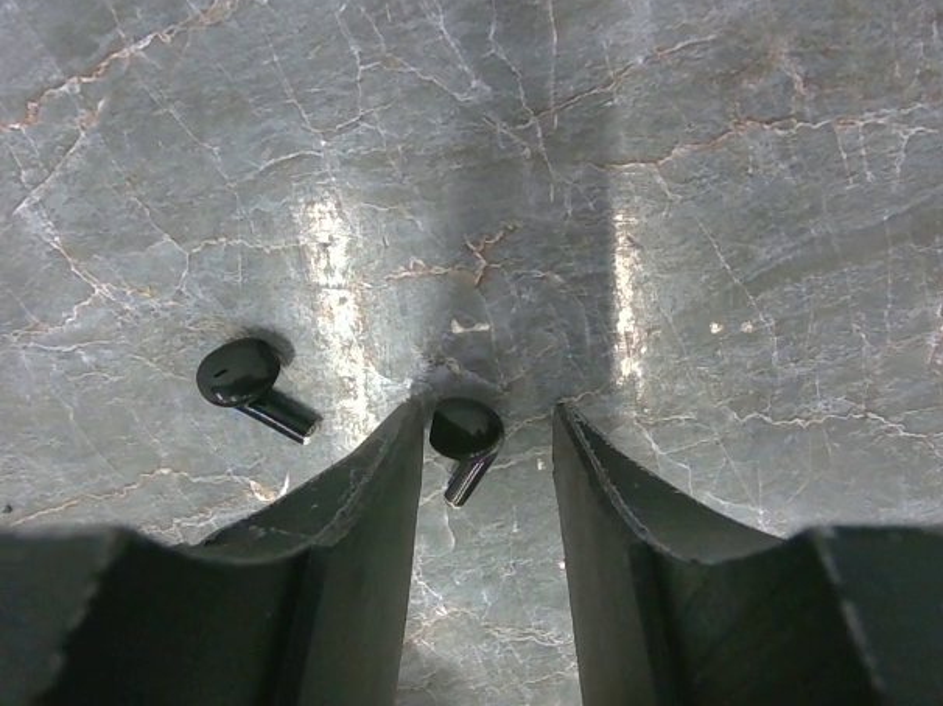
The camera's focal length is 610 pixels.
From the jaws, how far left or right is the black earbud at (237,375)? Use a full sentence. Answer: The left-right offset of the black earbud at (237,375) with respect to the end effector is 5.8 cm left.
